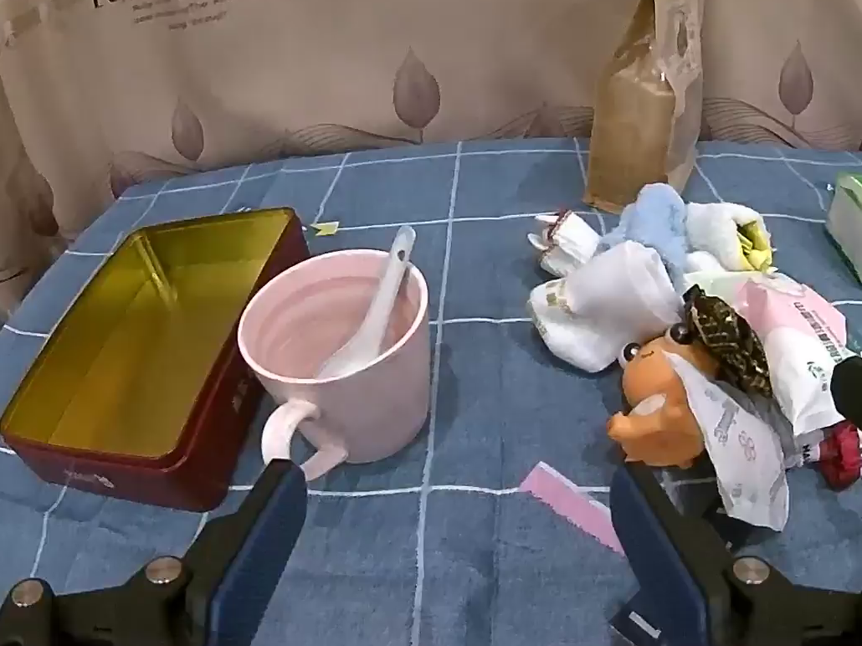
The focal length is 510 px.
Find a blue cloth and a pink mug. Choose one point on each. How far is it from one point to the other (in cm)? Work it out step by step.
Blue cloth: at (434, 625), depth ~ 19.7 cm
Pink mug: at (361, 417), depth ~ 23.6 cm
Gap in the image plane ~ 9.4 cm
Depth gap = 23.6 - 19.7 = 3.9 cm
Total distance = sqrt(gap in the image plane**2 + depth gap**2) = sqrt(9.4**2 + 3.9**2) = 10.2 cm
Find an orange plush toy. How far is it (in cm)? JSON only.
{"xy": [663, 433], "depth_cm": 22.5}
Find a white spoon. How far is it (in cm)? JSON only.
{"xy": [374, 330], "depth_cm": 27.4}
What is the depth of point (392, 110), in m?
0.540
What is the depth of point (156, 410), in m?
0.307
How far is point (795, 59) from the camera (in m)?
0.442
